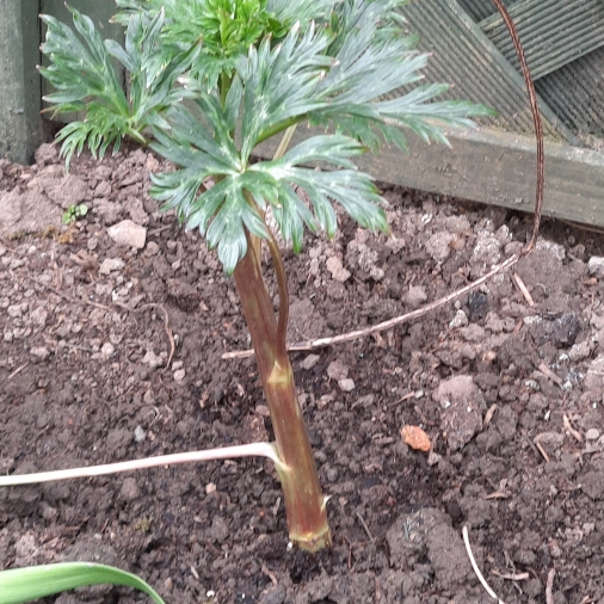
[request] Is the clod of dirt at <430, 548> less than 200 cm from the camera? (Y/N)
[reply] Y
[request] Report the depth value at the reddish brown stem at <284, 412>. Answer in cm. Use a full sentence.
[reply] The camera is separated from the reddish brown stem at <284, 412> by 89.5 cm.
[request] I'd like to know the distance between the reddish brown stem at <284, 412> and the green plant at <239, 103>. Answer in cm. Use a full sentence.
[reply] The estimated distance from the green plant at <239, 103> to the reddish brown stem at <284, 412> is 23.7 cm.
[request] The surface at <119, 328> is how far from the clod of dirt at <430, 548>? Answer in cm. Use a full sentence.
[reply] The clod of dirt at <430, 548> and the surface at <119, 328> sit about 35.0 cm from each other.
